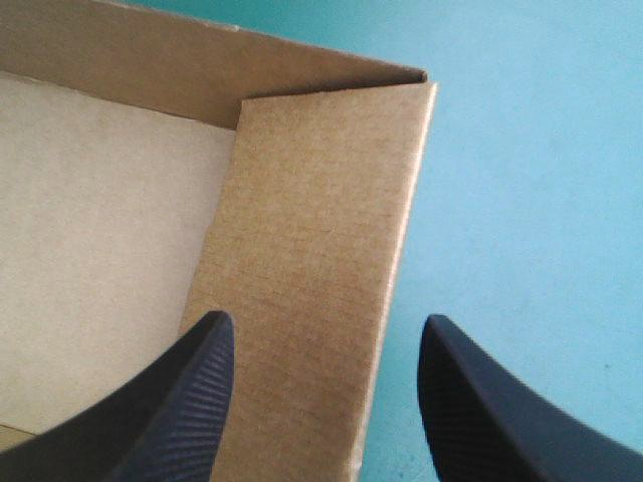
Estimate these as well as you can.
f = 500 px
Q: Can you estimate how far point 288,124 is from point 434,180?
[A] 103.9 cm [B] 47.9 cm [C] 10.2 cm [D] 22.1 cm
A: [C] 10.2 cm
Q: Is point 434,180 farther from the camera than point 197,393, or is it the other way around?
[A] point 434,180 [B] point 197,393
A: [A] point 434,180
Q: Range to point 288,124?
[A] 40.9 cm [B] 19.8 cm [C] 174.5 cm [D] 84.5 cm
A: [B] 19.8 cm
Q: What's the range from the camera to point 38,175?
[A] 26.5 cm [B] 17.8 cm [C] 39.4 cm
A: [A] 26.5 cm
